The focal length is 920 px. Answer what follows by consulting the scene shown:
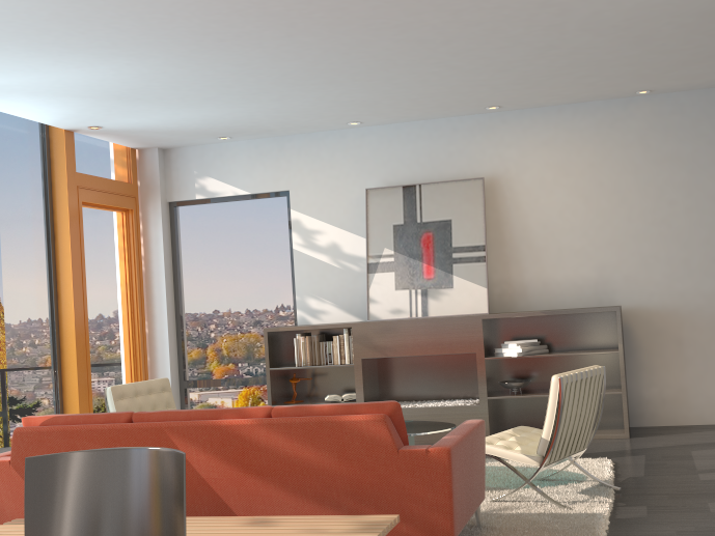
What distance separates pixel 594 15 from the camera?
6.03 meters

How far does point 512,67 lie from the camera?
24.0 ft

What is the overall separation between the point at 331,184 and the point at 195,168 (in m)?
1.55

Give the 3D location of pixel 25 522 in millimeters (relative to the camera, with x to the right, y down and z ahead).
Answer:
(-886, 680, 2522)

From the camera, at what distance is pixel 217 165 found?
32.6 feet

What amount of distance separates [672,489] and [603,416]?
273 cm

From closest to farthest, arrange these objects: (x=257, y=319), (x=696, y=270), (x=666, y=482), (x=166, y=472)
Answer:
(x=166, y=472) → (x=666, y=482) → (x=696, y=270) → (x=257, y=319)

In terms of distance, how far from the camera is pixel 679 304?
8493 millimetres

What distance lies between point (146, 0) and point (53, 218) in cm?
396

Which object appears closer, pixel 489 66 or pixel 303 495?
pixel 303 495

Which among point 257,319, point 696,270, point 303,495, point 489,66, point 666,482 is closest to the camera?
point 303,495

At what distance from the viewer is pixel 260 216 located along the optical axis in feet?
32.3

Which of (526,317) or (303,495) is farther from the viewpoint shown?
(526,317)

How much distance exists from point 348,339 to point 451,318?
104 centimetres

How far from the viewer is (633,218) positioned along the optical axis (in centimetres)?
863

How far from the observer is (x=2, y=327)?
8078 mm

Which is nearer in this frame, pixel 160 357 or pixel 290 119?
pixel 290 119

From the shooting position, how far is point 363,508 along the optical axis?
4407 millimetres

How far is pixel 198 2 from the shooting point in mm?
5451

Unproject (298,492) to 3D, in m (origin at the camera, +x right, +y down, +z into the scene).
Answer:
(-0.29, 1.09, 4.49)

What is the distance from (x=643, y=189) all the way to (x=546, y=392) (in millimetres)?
2150

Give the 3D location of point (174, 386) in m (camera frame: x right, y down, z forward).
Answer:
(-1.94, 1.26, 9.96)

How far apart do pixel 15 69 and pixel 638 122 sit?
5.46 meters
